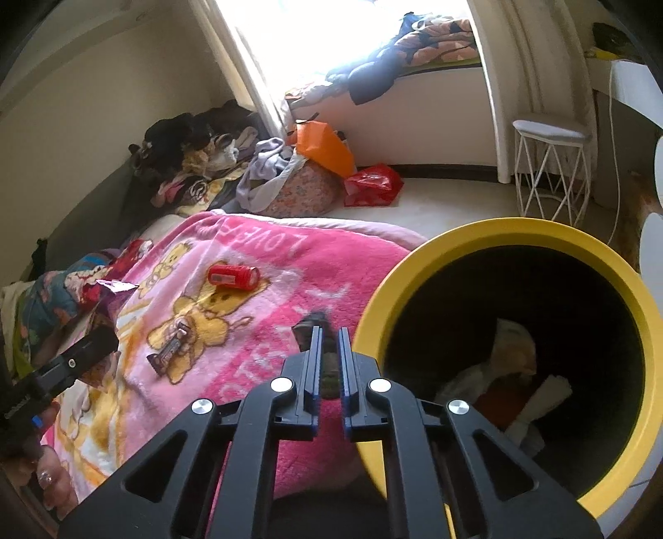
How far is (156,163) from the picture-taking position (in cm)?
132.5

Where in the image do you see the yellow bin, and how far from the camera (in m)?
[456, 236], 0.217 m

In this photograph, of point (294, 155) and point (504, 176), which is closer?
point (504, 176)

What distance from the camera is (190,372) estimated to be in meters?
0.26

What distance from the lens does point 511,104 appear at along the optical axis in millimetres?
662

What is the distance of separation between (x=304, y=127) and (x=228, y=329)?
137.8cm

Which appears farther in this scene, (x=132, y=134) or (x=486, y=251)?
(x=132, y=134)

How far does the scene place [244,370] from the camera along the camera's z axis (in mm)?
233

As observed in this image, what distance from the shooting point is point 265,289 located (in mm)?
332

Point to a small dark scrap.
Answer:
[317,321]

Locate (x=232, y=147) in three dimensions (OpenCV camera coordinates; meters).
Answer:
(-0.682, -0.875, 1.530)

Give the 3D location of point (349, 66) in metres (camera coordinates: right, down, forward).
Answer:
(0.115, -1.233, 1.145)

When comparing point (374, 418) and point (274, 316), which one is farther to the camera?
point (274, 316)

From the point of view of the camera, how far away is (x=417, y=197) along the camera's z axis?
1.32 meters

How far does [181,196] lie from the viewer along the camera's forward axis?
1491 millimetres

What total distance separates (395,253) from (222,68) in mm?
2072

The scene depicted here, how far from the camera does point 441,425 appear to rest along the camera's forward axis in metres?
0.07

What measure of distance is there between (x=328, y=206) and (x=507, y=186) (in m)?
1.08

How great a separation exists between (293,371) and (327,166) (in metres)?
1.49
